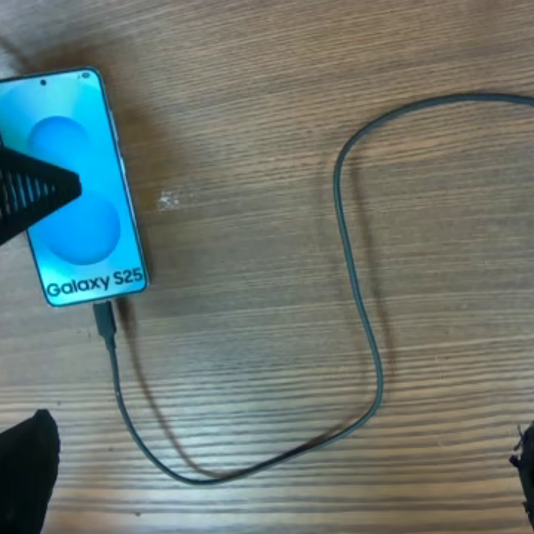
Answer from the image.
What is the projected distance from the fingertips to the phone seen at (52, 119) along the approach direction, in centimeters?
23.1 cm
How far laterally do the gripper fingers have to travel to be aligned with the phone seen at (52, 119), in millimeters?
147 mm to the left
